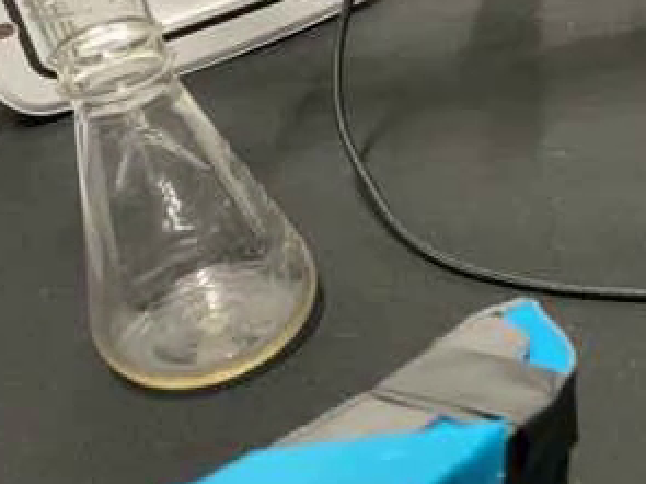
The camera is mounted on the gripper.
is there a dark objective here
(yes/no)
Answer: no
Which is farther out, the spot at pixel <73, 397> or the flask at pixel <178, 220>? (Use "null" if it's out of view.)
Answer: The spot at pixel <73, 397> is the farther one.
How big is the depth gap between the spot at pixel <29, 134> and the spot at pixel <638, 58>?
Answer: Estimated 115 millimeters.
